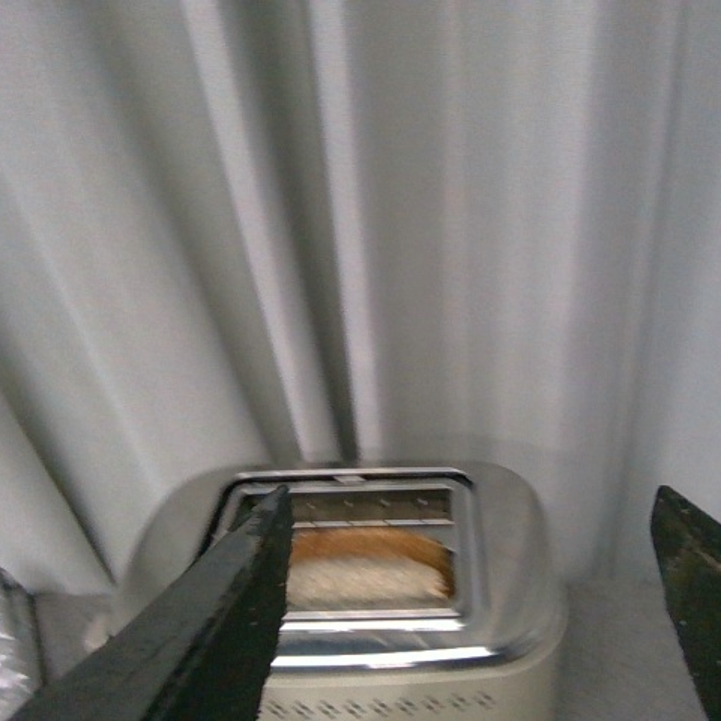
1. For alignment with the toaster at <502, 601>, how much vertical motion in the tool frame does the gripper need?
down by 192 mm
2. How far to go forward till I'm level with the toaster at <502, 601>?
133 mm
3. the bread at <367, 568> relative to the jaws, all three axes please
left by 32 mm, down by 172 mm, forward by 137 mm
4. Which direction and how far sideways to align the fingertips with the toaster at <502, 601>?
right by 39 mm
